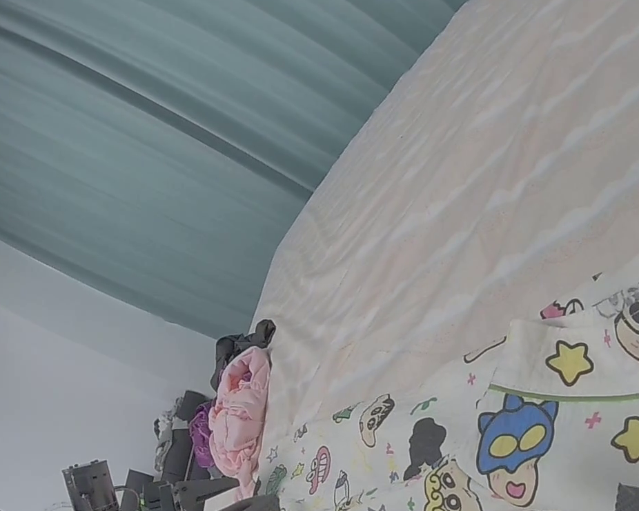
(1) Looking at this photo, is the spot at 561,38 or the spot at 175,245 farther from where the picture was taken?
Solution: the spot at 175,245
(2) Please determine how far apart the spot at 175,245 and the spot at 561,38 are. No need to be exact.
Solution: 7 feet
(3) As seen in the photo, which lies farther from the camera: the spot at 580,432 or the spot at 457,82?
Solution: the spot at 457,82
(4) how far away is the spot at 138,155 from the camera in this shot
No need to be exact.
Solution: 6 feet
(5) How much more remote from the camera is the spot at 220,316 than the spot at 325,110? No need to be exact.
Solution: 3 feet
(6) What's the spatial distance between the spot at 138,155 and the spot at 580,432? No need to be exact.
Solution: 7 feet
